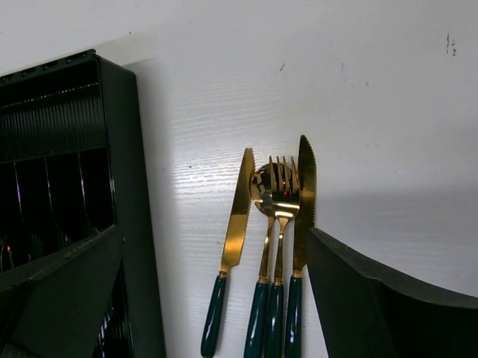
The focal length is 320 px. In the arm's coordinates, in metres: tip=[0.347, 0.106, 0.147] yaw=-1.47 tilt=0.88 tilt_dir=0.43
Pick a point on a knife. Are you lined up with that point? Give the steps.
Knife: at (234, 240)
Spot straight below the gripper: (271, 209)
Offset right in the image ≈ -0.035 m
Offset up in the image ≈ -0.030 m
Image right, in the arm's axes = (cos(yaw), sin(yaw)) = (cos(-1.47), sin(-1.47)) = (0.101, -0.995)
Image up, in the arm's axes = (-sin(yaw), cos(yaw)) = (0.995, 0.101)
Move = offset right × image right + offset up × image up = -0.035 × (0.101, -0.995) + (-0.030) × (0.995, 0.101) = (-0.033, 0.032) m
New position = tip + move = (0.347, 0.106) + (-0.033, 0.032) = (0.314, 0.138) m
Distance to move = √((-0.033)² + 0.032²) = 0.046 m
Lined up (within 0.02 m)? 0.046 ≥ 0.02, so no
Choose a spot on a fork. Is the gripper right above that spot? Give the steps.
Fork: at (285, 191)
Spot straight below the gripper: (271, 209)
Offset right in the image ≈ 0.012 m
Offset up in the image ≈ 0.015 m
Image right, in the arm's axes = (cos(yaw), sin(yaw)) = (cos(-1.47), sin(-1.47)) = (0.101, -0.995)
Image up, in the arm's axes = (-sin(yaw), cos(yaw)) = (0.995, 0.101)
Move = offset right × image right + offset up × image up = 0.012 × (0.101, -0.995) + 0.015 × (0.995, 0.101) = (0.016, -0.010) m
New position = tip + move = (0.347, 0.106) + (0.016, -0.010) = (0.363, 0.096) m
Distance to move = √(0.016² + (-0.010)²) = 0.019 m
Lined up (within 0.02 m)? 0.019 < 0.02, so yes
